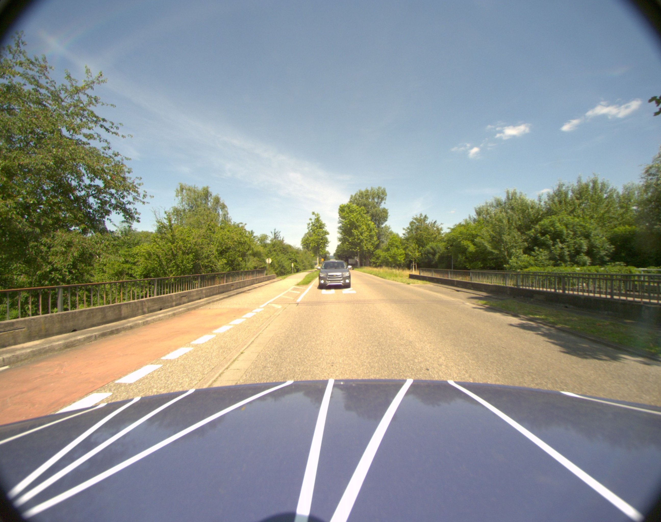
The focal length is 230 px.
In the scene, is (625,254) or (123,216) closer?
(123,216)

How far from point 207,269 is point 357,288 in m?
12.6

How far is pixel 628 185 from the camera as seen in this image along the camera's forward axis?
26.9 meters

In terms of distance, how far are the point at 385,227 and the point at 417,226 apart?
16.2 m

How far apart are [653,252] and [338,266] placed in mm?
24819

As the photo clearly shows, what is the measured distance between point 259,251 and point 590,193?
3219 centimetres

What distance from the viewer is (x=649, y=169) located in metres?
18.1

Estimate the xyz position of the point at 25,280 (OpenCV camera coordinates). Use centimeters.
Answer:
(-861, 48, 652)

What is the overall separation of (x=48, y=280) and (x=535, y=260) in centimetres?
3052

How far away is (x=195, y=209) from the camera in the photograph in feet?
112

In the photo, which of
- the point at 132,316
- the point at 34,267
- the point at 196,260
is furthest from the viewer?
the point at 196,260

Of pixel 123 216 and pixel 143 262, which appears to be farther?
pixel 143 262

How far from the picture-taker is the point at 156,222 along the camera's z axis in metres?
16.3

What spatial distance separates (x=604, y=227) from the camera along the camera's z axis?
77.9ft

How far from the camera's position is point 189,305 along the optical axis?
329 inches

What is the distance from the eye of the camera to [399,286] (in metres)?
15.1

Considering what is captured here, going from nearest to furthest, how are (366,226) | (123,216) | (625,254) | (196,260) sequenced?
1. (123,216)
2. (196,260)
3. (625,254)
4. (366,226)

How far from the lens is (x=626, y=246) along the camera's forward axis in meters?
20.6

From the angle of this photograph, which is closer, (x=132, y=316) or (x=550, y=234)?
(x=132, y=316)

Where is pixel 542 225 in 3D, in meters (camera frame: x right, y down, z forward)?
(20.89, -3.79, 22.99)

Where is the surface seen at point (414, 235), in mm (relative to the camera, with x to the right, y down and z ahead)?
(20923, -7003, 58877)

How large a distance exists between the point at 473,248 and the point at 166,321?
29.9 m

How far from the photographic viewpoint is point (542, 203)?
24.3m
